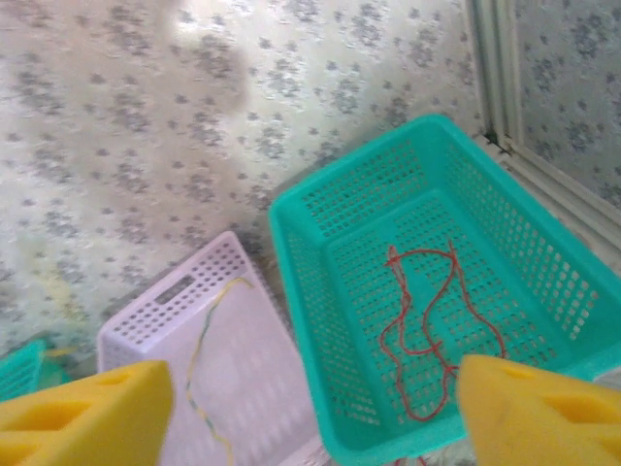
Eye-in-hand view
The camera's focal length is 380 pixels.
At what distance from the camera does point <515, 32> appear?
Roughly 460 mm.
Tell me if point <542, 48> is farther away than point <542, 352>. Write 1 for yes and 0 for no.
1
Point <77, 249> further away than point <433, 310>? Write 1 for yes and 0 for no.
1
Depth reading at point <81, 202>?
Roughly 483 mm.
